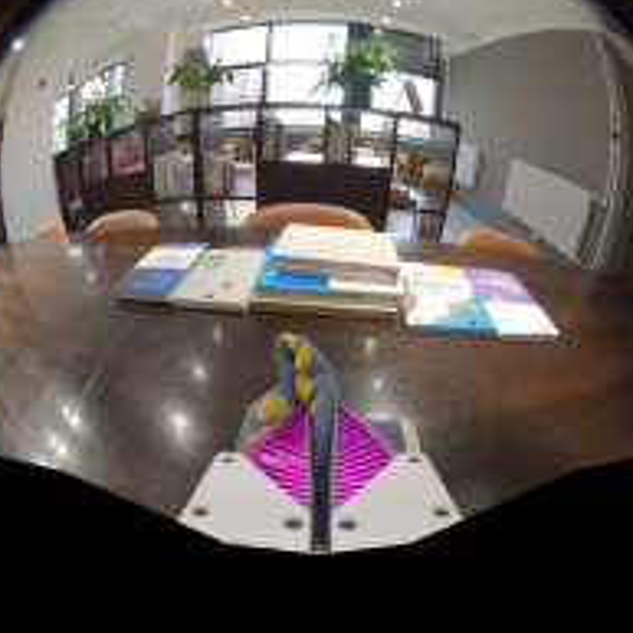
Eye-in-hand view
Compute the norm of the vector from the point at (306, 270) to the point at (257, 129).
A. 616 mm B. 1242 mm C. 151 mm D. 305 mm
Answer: B
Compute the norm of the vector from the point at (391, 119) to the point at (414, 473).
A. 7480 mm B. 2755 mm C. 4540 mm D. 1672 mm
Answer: D
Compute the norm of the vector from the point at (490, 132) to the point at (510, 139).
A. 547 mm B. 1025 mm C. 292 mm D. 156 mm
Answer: A
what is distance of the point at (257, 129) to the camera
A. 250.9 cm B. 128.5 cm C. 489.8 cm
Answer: B
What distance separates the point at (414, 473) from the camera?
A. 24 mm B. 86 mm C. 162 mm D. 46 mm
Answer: B
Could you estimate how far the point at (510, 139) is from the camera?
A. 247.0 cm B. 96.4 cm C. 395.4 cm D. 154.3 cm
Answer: A
